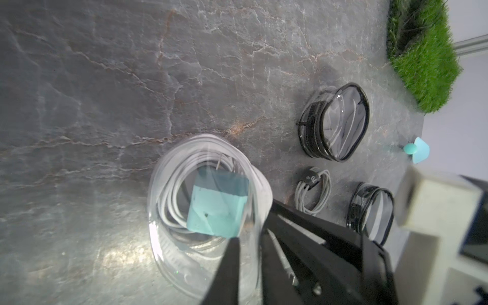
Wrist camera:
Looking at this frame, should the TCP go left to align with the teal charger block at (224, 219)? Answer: Yep
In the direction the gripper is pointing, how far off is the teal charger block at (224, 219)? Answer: About 2.3 cm
